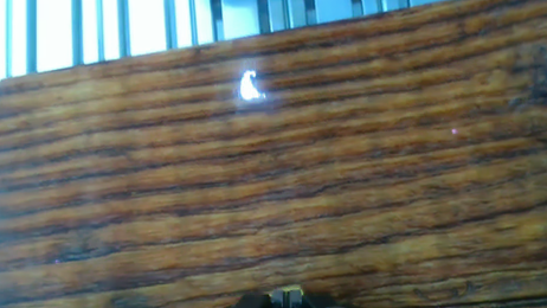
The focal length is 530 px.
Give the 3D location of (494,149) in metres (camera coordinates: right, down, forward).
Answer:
(0.175, -0.003, 0.418)

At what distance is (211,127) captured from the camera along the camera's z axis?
440mm

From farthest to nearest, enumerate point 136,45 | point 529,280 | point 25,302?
point 136,45 > point 25,302 > point 529,280

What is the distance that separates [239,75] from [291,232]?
137 mm

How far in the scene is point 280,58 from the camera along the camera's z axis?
0.447 meters

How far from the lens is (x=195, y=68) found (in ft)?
1.481

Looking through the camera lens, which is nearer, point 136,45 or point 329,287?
point 329,287

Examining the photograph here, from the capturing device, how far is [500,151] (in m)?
0.417

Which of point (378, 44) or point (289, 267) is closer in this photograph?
point (289, 267)

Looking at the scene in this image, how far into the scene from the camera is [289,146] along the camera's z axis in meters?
0.432

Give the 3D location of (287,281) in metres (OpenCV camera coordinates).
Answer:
(0.011, 0.098, 0.412)

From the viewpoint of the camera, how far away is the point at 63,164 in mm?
444

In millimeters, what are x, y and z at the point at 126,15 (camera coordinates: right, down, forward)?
(-126, -118, 466)

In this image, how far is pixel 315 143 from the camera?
431mm

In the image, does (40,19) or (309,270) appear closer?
(309,270)

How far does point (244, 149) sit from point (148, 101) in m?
0.091

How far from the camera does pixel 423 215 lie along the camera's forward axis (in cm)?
41.3

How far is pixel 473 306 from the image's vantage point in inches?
15.62

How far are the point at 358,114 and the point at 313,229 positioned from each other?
10.0cm

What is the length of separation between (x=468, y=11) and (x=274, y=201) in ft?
0.743

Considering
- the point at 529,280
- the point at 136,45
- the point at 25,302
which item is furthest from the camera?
the point at 136,45

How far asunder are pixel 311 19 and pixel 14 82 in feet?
0.838

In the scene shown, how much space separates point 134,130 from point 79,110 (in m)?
0.050
